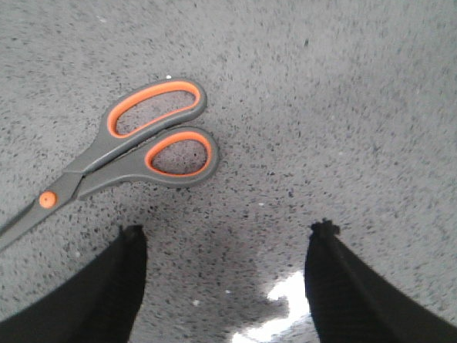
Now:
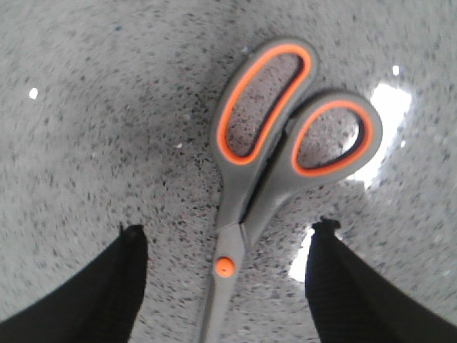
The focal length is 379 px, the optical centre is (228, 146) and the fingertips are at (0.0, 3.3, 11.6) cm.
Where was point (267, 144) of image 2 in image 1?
[139, 134]
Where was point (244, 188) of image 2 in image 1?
[103, 153]
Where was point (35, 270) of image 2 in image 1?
out of view
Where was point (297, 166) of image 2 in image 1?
[149, 161]
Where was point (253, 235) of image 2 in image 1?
[84, 190]
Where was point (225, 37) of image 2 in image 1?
[161, 64]
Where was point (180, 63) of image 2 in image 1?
[124, 61]
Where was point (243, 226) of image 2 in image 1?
[82, 181]
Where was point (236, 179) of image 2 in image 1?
[103, 144]
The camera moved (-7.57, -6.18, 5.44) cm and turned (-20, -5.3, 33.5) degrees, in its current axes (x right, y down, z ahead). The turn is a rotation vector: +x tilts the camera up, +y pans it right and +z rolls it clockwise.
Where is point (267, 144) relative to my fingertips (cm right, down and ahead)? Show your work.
In image 1: (139, 134)
Lens distortion: small
With the camera's turn undone = (139, 134) rotated by (20, 5.3, -33.5) degrees = (140, 49)
Disparity in x = 140 − 267 = -127 px
Pixels from centre = 140 − 228 = -88 px
Depth = (focal length × move right − pixels from centre × move ahead) / disparity = (379 × (-7.57) − (-88) × 5.44) / (-127) = (-2869.03 − (-478.72)) / (-127) = -2390.31 / (-127) = 18.8 cm
Right of the camera = (x − centre x) × depth / focal length = (267 − 228) × 18.8 / 379 = 1.9 cm
Down from the camera = (y − centre y) × depth / focal length = (144 − 146) × 18.8 / 379 = -0.1 cm
Offset = (right, down, depth) − fingertips = (1.9, -0.1, 18.8) − (0.0, 3.3, 11.6) = (1.9, -3.4, 7.2) cm
Between the fingers? no
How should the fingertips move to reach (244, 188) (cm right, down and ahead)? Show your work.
In image 1: (103, 153)
Lens distortion: small
With the camera's turn undone = (103, 153) rotated by (20, 5.3, -33.5) degrees = (123, 85)
Disparity in x = 123 − 244 = -121 px
Pixels from centre = 123 − 228 = -105 px
Depth = (focal length × move right − pixels from centre × move ahead) / disparity = (379 × (-7.57) − (-105) × 5.44) / (-121) = (-2869.03 − (-571.2)) / (-121) = -2297.83 / (-121) = 19.0 cm
Right of the camera = (x − centre x) × depth / focal length = (244 − 228) × 19.0 / 379 = 0.8 cm
Down from the camera = (y − centre y) × depth / focal length = (188 − 146) × 19.0 / 379 = 2.1 cm
Offset = (right, down, depth) − fingertips = (0.8, 2.1, 19.0) − (0.0, 3.3, 11.6) = (0.8, -1.2, 7.4) cm
Between the fingers? no
